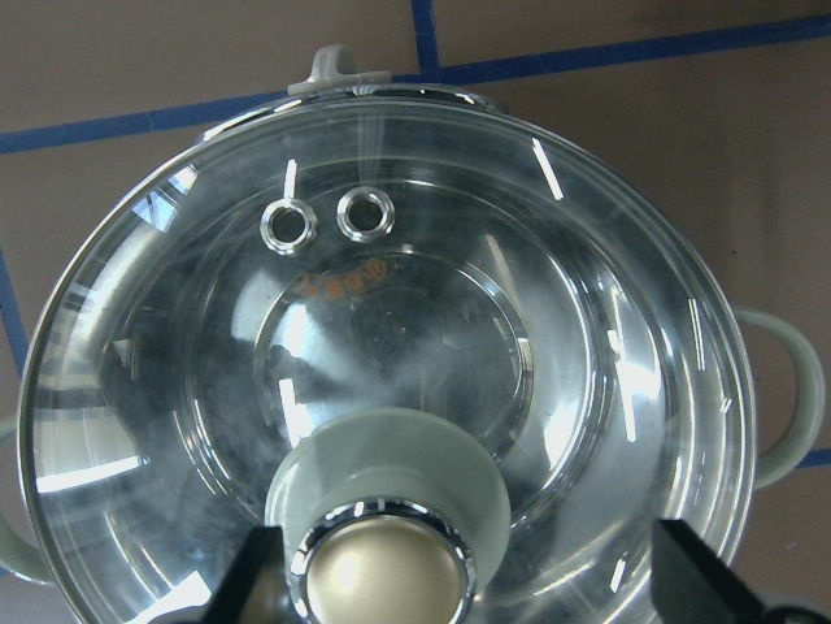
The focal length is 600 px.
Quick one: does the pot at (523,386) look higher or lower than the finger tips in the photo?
In the photo, the pot at (523,386) appears higher than the finger tips.
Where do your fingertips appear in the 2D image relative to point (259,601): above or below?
In the 2D image, the fingertips are above point (259,601).
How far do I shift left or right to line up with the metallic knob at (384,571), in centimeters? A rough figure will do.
2 cm left, approximately.
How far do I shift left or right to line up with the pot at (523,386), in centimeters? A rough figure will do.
3 cm right, approximately.
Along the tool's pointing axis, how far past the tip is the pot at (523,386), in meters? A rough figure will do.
Something like 0.09 m.
